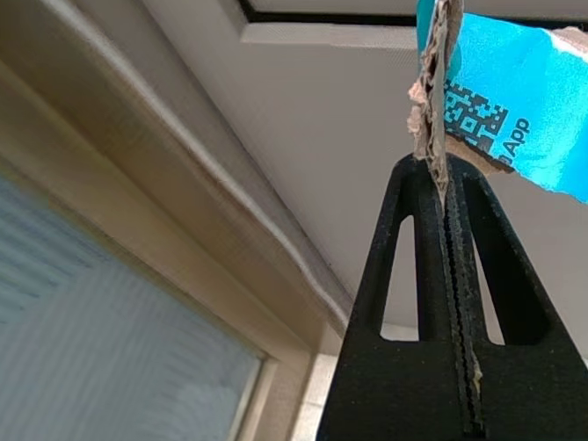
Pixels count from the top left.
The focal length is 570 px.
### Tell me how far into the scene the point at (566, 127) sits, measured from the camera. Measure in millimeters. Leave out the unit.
100

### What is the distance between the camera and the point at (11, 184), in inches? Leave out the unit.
15.4

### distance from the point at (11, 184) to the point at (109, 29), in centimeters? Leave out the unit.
13.0

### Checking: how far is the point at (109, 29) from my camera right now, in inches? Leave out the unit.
12.8

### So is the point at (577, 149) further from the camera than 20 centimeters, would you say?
No

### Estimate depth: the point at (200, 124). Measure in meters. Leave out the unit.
0.392

